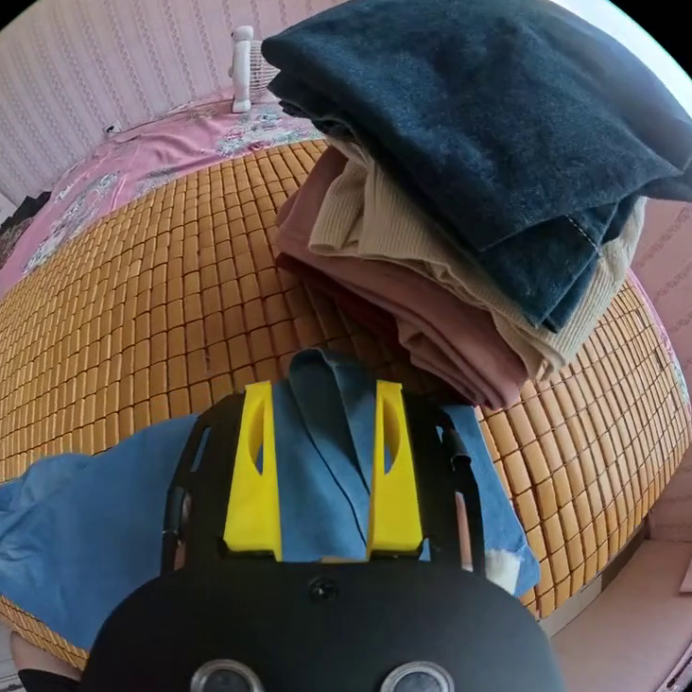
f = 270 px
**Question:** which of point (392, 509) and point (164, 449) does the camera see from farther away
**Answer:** point (164, 449)

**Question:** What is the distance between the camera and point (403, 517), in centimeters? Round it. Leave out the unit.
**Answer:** 6

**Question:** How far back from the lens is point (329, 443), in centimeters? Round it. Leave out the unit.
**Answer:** 19

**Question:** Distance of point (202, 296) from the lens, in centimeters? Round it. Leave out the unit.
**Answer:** 28

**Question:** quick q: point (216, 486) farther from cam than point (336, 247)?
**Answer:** No.

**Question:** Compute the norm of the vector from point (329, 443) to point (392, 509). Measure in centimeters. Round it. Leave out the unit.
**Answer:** 14

